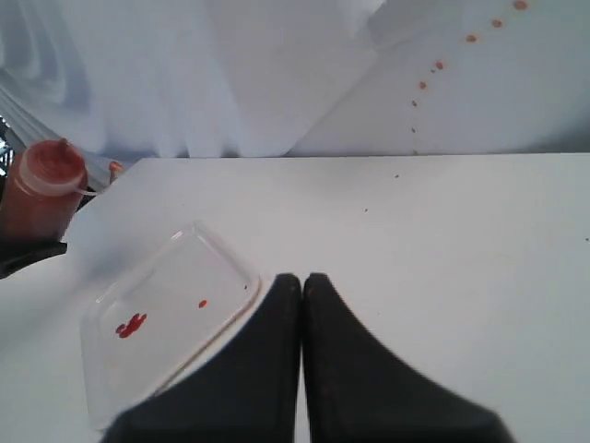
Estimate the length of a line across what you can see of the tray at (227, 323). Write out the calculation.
Physical size: about 20.6 cm
Edges: (85, 379), (239, 260)
Size in pixels = sqrt((239 - 85)^2 + (379 - 260)^2) = 195 px
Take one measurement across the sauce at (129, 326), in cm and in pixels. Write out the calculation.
Physical size: about 3.9 cm
Edges: (118, 335), (146, 314)
Size in pixels = sqrt((146 - 118)^2 + (335 - 314)^2) = 35 px
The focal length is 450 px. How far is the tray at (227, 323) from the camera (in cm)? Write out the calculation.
Depth = focal length * physical size / size in pixels = 450 * 20.6 / 195 = 47.5 cm
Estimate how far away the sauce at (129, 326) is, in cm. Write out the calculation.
Depth = focal length * physical size / size in pixels = 450 * 3.9 / 35 = 50.1 cm
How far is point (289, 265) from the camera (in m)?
0.461
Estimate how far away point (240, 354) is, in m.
0.076
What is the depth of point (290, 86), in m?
0.538
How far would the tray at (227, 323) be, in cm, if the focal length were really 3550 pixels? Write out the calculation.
Depth = focal length * physical size / size in pixels = 3550 * 20.6 / 195 = 375.0 cm
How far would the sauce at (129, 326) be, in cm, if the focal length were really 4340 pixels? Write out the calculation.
Depth = focal length * physical size / size in pixels = 4340 * 3.9 / 35 = 483.6 cm
